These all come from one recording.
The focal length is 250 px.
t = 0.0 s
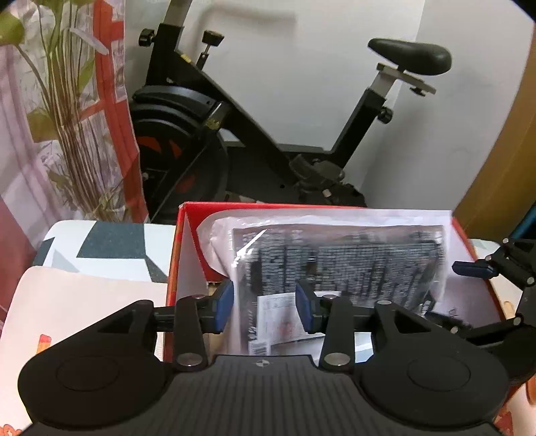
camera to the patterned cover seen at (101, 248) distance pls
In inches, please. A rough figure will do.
Approx. 11 inches.
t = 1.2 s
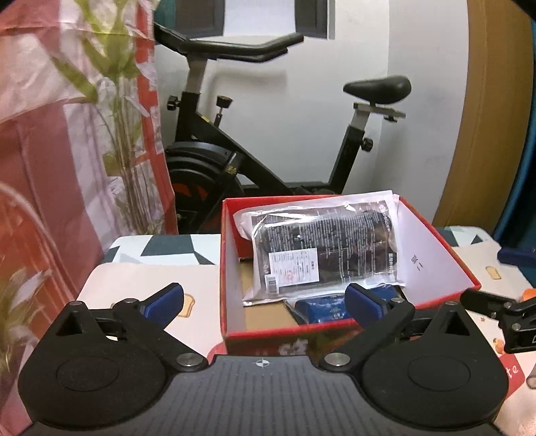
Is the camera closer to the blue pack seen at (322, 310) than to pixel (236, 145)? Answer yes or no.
Yes.
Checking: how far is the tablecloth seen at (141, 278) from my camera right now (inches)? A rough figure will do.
Approx. 15 inches.
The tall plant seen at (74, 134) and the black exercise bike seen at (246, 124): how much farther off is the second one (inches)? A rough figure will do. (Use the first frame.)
Approx. 13 inches.
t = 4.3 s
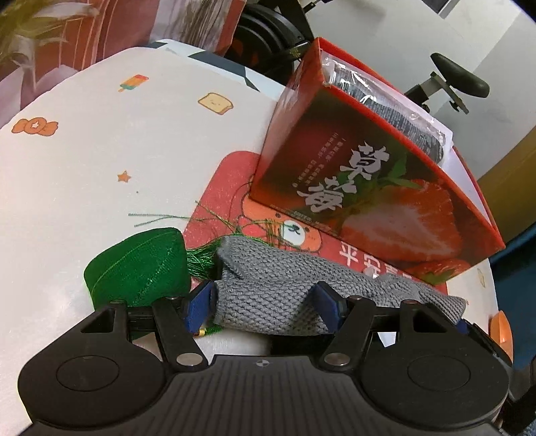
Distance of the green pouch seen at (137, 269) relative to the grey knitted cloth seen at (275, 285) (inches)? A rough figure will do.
Approx. 3 inches.
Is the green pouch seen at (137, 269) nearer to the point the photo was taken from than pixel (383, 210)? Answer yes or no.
Yes.
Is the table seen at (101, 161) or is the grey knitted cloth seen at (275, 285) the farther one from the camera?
The table.
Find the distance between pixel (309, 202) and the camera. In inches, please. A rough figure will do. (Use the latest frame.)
Approx. 9 inches.
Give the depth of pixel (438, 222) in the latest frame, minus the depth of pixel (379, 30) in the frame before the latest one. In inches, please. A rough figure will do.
-22 inches.
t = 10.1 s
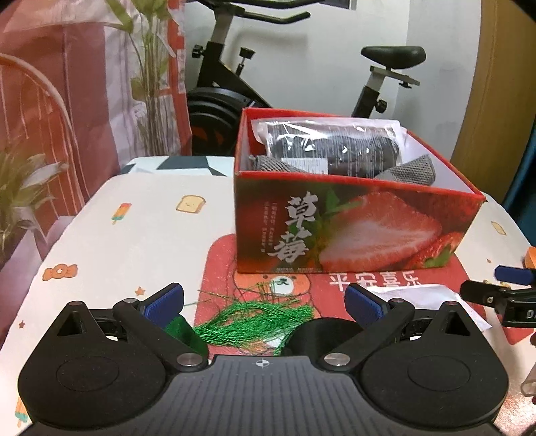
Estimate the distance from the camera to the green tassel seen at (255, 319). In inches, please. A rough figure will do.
Approx. 9 inches.
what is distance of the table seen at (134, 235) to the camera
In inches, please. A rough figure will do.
Approx. 12 inches.
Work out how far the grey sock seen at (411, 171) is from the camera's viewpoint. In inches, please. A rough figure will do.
Approx. 12 inches.
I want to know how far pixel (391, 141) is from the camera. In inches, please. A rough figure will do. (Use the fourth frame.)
Approx. 14 inches.
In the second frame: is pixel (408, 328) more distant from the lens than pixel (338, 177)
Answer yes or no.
No.
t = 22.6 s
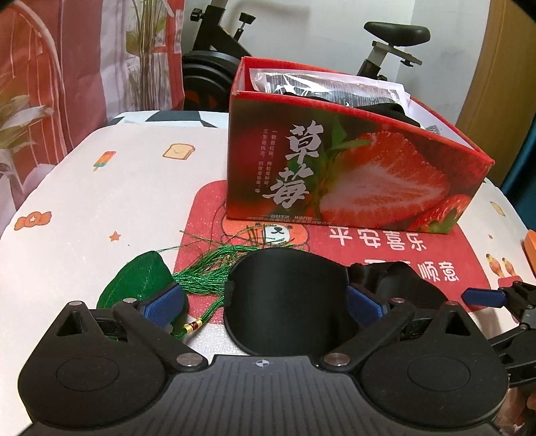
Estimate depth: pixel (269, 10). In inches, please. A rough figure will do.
Approx. 30 inches.
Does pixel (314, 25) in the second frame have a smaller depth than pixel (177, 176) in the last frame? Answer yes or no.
No.
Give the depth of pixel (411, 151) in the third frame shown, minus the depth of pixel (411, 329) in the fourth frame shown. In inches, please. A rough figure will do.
3 inches.
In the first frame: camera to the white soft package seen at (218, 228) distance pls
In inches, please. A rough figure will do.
Approx. 8 inches.
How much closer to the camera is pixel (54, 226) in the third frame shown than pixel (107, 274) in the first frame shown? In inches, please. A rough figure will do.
5 inches.
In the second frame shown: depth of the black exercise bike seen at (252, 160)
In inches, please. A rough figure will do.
Approx. 33 inches.
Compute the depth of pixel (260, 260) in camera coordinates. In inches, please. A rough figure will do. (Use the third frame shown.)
Approx. 6 inches.
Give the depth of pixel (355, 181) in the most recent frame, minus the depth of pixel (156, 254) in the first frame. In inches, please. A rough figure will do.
-3 inches.
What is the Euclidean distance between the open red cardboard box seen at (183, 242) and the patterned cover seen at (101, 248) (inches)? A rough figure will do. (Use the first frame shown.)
Approx. 8 inches.
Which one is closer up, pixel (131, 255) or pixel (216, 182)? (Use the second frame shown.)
Pixel (131, 255).
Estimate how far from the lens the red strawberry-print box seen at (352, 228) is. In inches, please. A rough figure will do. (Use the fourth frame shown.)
Approx. 9 inches.
